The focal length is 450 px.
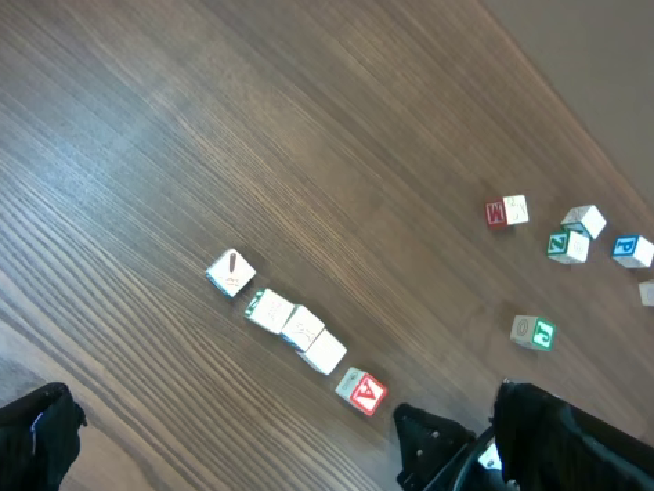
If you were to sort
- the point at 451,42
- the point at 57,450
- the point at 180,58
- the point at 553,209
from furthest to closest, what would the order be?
1. the point at 553,209
2. the point at 451,42
3. the point at 180,58
4. the point at 57,450

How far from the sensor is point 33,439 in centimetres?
7.6

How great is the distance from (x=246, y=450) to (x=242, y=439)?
0.011 metres

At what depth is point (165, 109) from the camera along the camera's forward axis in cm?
39.6

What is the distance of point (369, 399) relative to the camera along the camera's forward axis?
415mm

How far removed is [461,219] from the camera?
1.670 feet

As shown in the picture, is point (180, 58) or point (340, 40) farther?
point (340, 40)

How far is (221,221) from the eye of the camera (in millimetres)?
407

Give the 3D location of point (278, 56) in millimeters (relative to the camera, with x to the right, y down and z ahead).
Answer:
(-49, -188, 443)

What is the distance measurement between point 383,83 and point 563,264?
12.12 inches

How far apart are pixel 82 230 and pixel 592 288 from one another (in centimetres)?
57.9

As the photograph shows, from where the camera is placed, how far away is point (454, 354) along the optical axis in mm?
490

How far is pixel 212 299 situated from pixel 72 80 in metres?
0.224

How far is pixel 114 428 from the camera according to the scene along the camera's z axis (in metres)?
0.359

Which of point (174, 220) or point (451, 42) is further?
point (451, 42)

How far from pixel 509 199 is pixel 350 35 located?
245mm

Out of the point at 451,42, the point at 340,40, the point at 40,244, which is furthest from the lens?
the point at 451,42

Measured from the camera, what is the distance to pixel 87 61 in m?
0.374

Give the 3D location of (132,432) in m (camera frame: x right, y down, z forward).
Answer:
(-0.164, 0.157, 0.364)

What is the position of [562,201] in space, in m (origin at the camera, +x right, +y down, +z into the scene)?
(0.287, -0.054, 0.569)

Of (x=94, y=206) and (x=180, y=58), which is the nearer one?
(x=94, y=206)

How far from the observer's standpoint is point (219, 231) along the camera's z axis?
1.330 ft

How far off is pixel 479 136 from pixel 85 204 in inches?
16.65
